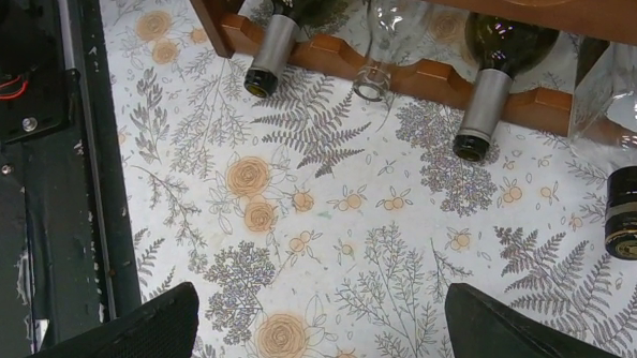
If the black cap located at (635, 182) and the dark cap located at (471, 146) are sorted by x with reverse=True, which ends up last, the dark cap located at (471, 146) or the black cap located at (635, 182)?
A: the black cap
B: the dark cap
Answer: B
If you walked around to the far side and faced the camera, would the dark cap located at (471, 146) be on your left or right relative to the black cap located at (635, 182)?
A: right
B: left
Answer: A
